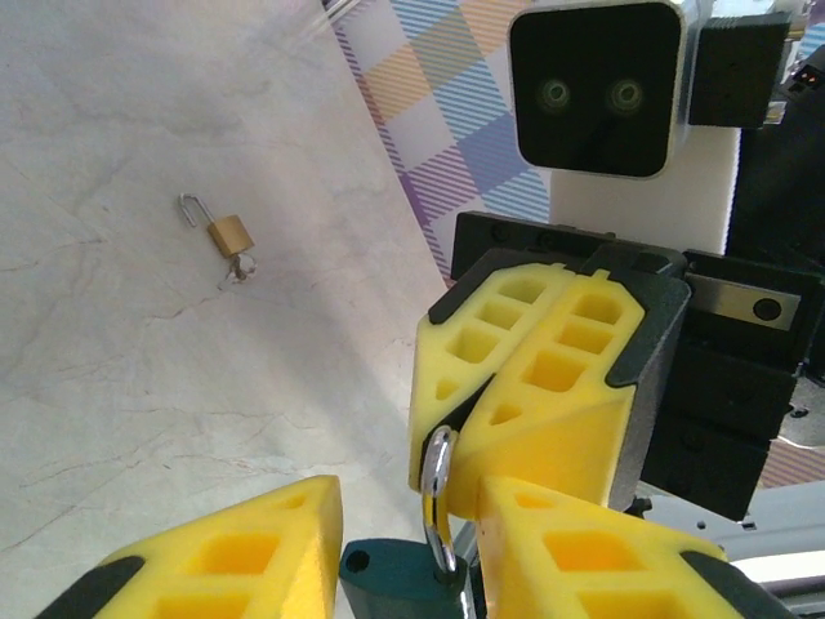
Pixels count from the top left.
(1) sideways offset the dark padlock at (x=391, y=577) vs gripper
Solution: Left: 0.3 cm.
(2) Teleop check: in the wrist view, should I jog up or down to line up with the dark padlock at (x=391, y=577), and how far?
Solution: Down: 1.2 cm.
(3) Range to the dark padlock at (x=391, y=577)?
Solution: 9.2 cm.
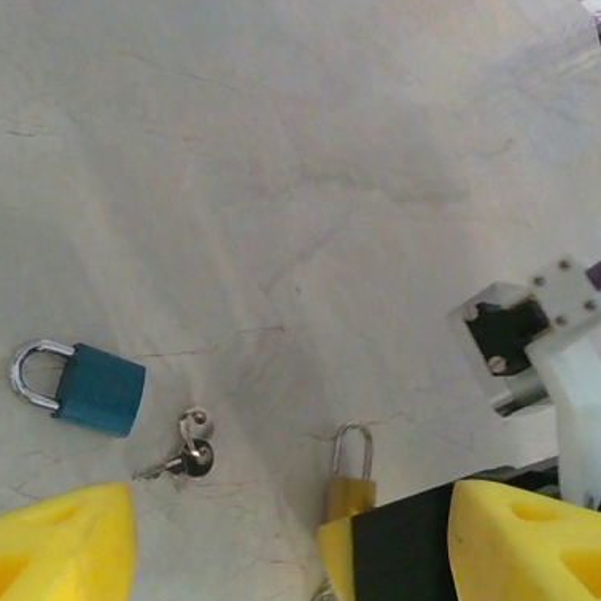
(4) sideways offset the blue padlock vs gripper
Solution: Left: 5.9 cm.
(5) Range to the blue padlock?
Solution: 19.5 cm.
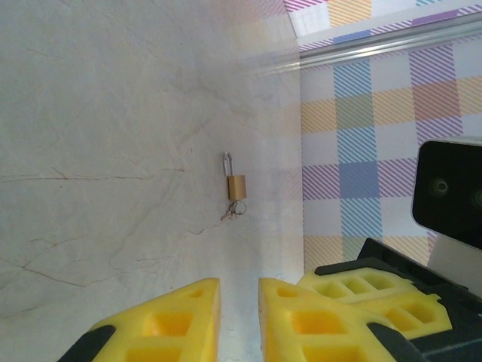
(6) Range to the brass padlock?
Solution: 29.4 cm.
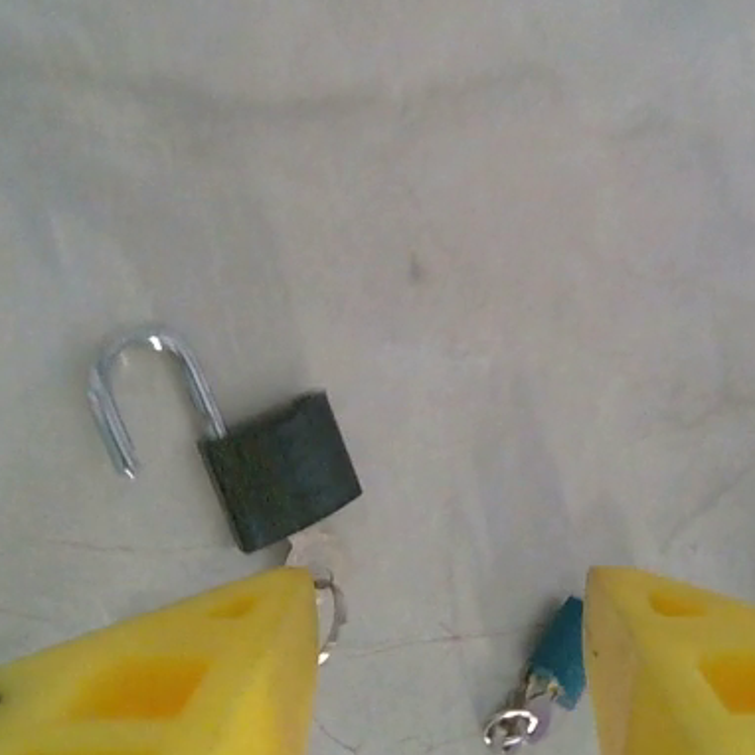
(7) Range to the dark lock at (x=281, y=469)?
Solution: 18.0 cm.
